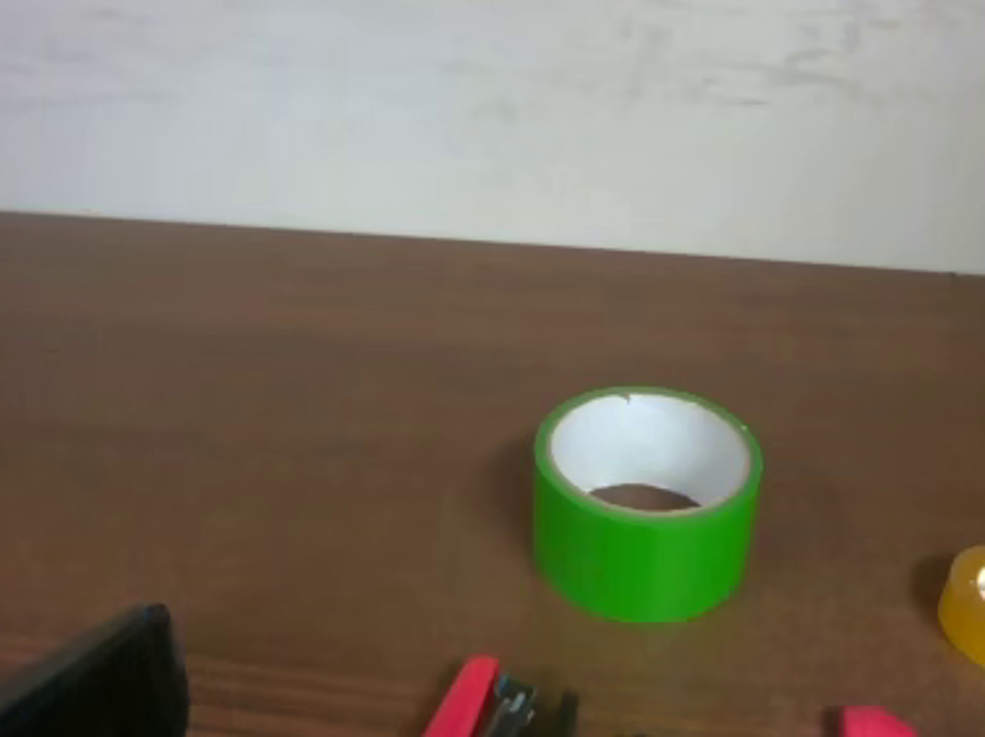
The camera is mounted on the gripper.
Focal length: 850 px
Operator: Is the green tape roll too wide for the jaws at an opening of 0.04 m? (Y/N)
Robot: Y.
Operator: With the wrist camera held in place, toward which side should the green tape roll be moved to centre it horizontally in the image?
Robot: Left.
